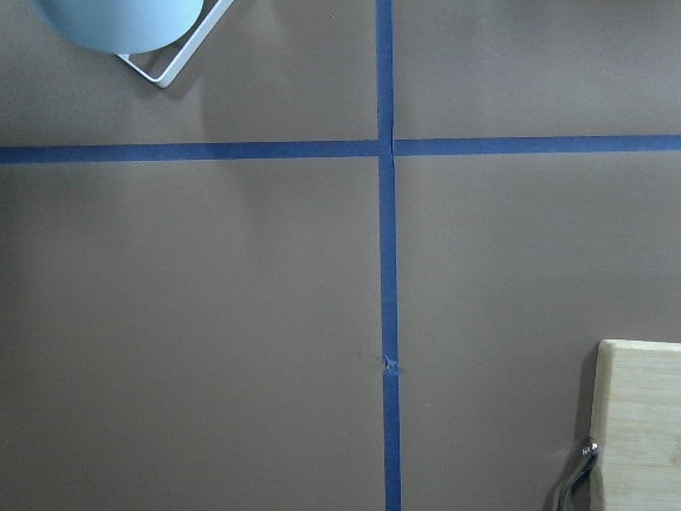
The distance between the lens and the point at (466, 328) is 342mm.
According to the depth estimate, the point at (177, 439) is 343mm from the camera.
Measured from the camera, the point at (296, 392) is 342mm away.
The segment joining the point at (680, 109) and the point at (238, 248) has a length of 286mm.
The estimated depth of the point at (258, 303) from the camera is 339mm.
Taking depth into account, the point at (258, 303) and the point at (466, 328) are 130mm apart.
